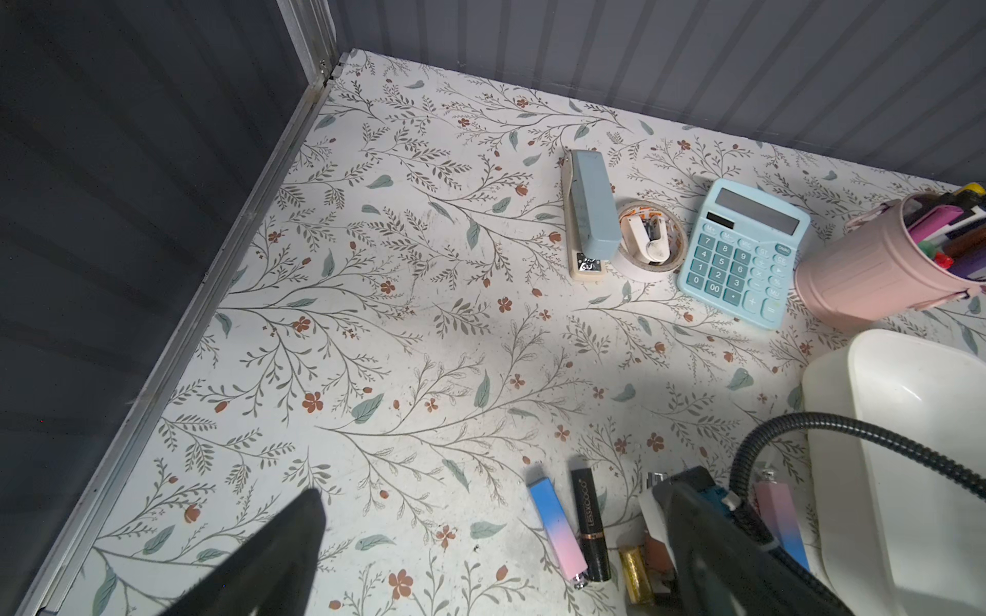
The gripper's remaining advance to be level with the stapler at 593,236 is 0.271 metres.
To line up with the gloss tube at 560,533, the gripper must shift right.
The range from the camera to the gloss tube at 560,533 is 0.282 metres.
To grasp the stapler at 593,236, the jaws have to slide right.
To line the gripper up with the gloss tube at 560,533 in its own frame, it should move 0.055 metres to the right and 0.193 metres down.
